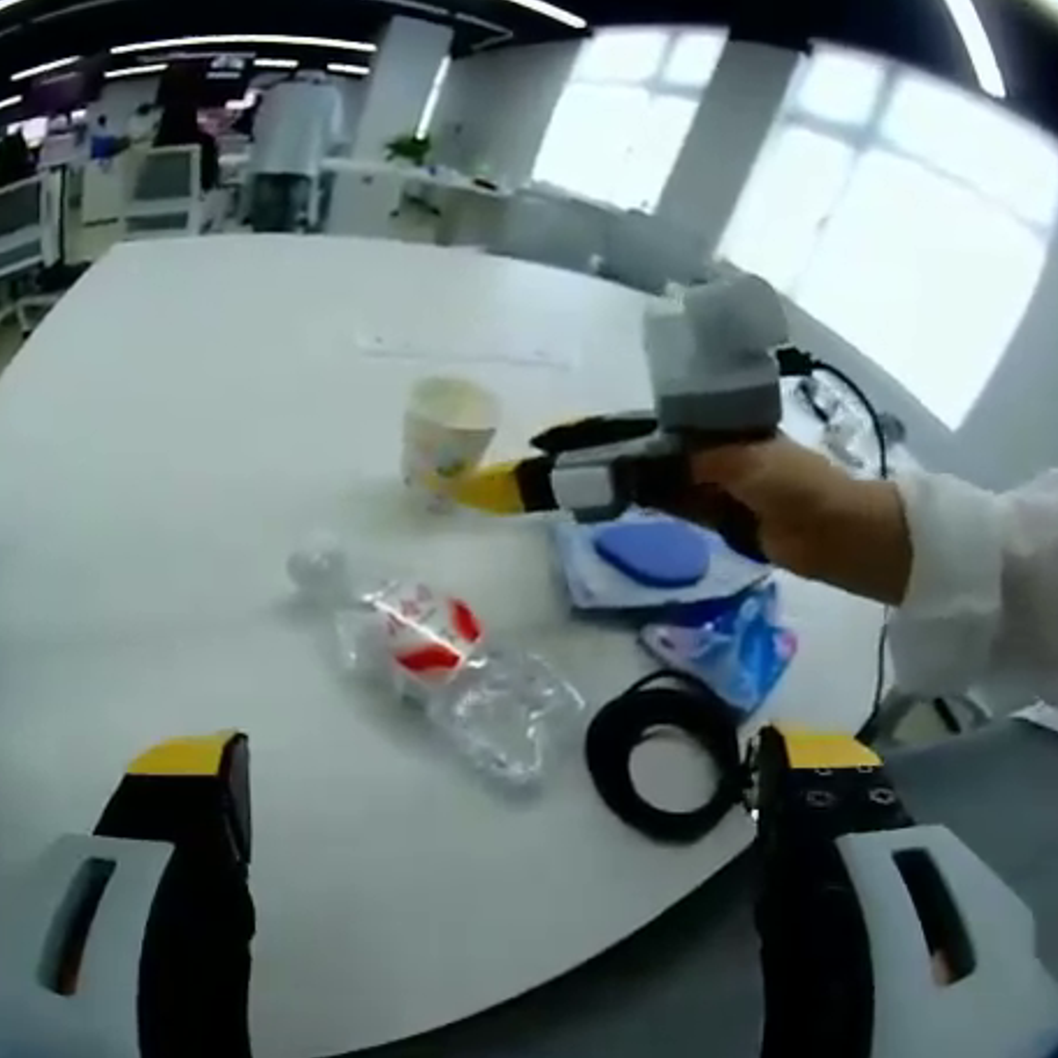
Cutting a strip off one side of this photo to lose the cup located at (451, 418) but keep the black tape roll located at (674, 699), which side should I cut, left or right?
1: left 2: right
1
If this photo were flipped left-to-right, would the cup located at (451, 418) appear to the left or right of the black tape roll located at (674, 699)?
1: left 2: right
2
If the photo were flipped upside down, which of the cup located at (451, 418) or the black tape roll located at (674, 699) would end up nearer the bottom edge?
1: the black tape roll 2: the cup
2
